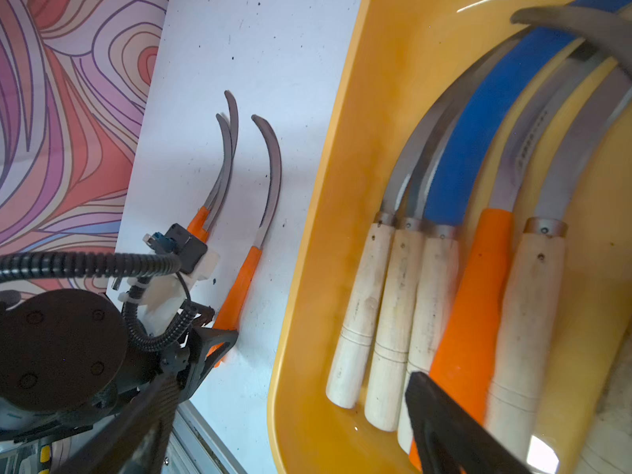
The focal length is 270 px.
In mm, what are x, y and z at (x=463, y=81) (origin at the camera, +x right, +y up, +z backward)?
(107, 107, -204)

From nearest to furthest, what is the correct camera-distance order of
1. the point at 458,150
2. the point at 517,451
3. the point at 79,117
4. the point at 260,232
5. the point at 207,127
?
the point at 517,451
the point at 458,150
the point at 260,232
the point at 207,127
the point at 79,117

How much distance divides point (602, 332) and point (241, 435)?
31.2 centimetres

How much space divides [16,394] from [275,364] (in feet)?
0.44

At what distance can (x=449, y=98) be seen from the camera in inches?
8.20

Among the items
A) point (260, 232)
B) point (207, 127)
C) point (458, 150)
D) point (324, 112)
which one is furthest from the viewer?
point (207, 127)

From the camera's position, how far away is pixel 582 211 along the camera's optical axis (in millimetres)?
163

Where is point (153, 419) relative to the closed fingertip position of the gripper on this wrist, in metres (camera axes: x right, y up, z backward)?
(-0.042, -0.001, 0.019)

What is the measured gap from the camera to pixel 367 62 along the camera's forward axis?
19.1 cm

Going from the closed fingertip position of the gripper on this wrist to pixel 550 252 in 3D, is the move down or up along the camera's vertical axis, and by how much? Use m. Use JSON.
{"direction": "up", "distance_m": 0.043}

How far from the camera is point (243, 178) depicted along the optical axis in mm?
349

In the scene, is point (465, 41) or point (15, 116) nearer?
point (465, 41)

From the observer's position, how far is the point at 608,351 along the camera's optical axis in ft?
0.49

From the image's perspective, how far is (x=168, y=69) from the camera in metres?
0.55

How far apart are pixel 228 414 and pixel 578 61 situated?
1.349ft

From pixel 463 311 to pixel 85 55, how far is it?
0.78 metres

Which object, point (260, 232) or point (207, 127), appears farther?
point (207, 127)

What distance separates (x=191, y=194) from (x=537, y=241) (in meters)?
0.42

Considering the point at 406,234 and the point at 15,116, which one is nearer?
the point at 406,234

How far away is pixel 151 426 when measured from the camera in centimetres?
7.5

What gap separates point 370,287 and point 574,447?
0.419 ft

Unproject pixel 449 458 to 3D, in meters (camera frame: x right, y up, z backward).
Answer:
(0.039, -0.061, -0.081)

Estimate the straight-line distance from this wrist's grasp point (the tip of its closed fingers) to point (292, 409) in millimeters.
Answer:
117

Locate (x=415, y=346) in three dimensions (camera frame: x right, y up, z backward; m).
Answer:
(0.064, -0.067, -0.179)

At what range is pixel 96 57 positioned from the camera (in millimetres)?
531

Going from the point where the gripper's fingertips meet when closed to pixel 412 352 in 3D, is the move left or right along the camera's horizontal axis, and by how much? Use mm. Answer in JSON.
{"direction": "right", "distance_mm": 70}

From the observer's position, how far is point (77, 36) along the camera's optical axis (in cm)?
50.3
